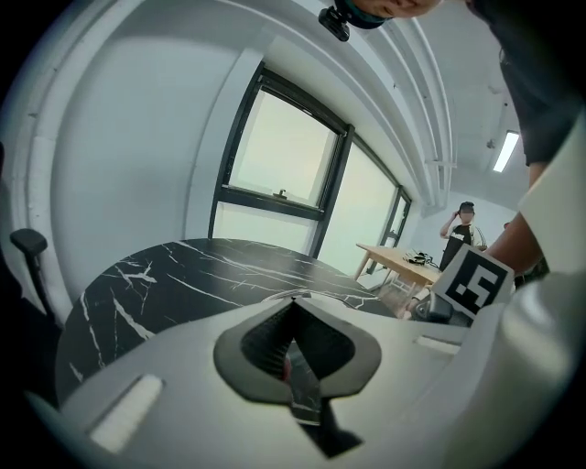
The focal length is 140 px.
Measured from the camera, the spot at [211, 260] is 38.7 centimetres away.
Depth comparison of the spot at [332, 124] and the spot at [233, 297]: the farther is the spot at [332, 124].
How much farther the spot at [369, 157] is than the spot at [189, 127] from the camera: 102.3 centimetres.
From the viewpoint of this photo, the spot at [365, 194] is 156.8 centimetres away.
